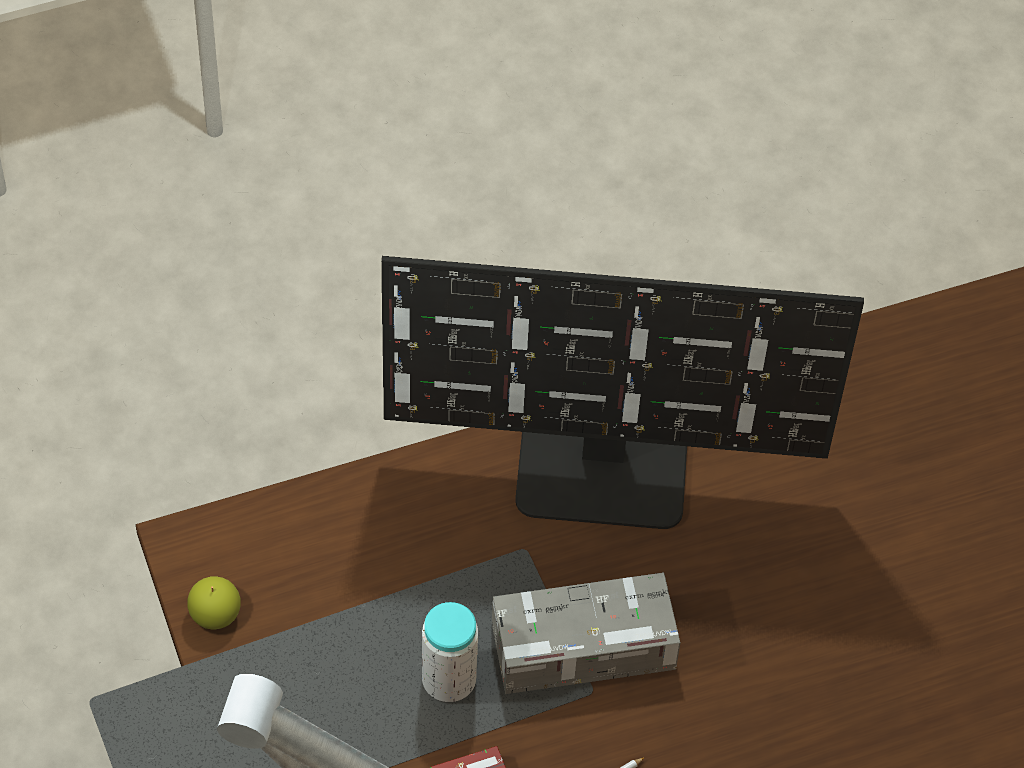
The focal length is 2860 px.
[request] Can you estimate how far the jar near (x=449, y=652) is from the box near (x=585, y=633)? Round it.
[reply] 0.2 m
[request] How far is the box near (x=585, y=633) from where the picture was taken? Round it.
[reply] 3.6 m
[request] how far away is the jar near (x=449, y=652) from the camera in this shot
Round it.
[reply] 3.5 m
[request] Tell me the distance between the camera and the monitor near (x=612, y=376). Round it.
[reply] 3.6 m
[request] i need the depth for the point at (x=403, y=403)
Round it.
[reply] 3.7 m
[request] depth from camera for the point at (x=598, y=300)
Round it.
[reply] 3.4 m
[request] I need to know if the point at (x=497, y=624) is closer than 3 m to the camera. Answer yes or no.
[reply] no
